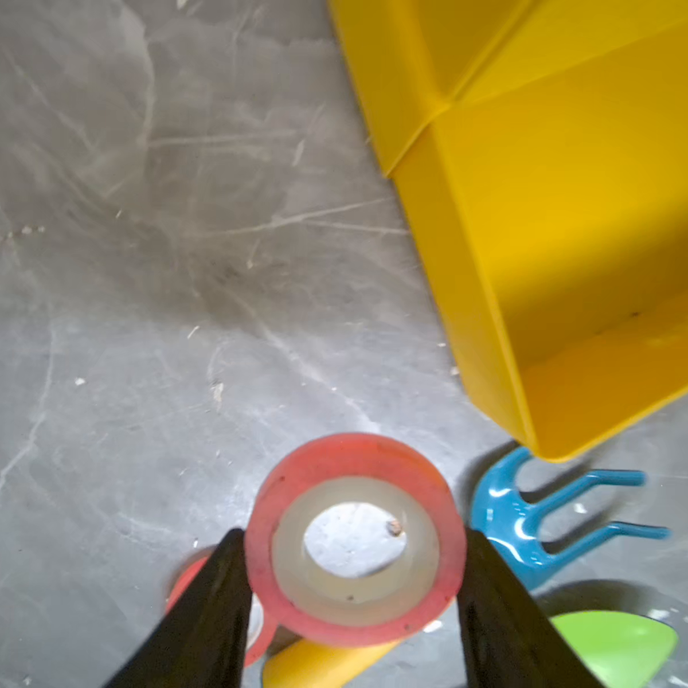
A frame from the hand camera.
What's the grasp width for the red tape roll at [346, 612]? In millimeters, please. About 50 millimeters.
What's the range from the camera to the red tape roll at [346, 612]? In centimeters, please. 9.2 centimeters.
